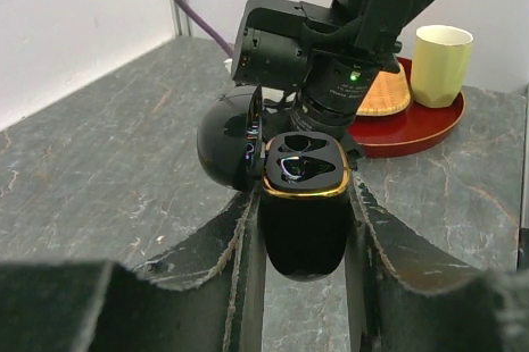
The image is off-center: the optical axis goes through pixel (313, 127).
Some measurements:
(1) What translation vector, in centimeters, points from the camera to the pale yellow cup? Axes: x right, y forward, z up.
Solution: 18.2, 63.3, 10.7
